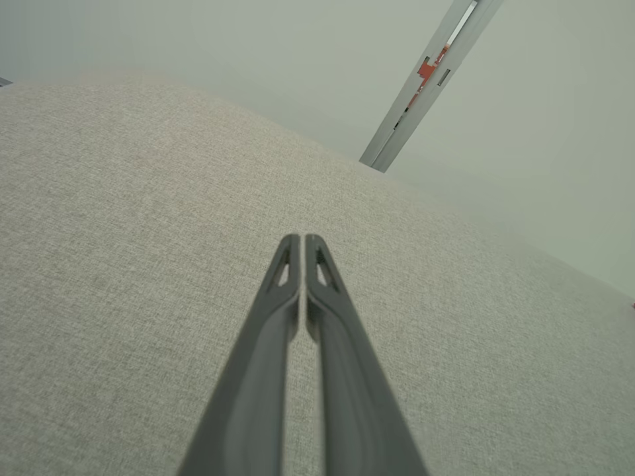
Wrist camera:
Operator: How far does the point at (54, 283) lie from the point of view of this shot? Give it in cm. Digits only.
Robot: 16.1
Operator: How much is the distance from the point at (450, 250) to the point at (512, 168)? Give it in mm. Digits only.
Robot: 544
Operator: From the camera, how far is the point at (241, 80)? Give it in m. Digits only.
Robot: 0.683
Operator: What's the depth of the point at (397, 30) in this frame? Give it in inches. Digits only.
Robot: 24.3
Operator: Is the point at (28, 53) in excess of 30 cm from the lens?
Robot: Yes
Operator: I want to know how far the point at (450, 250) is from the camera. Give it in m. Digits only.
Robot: 0.362
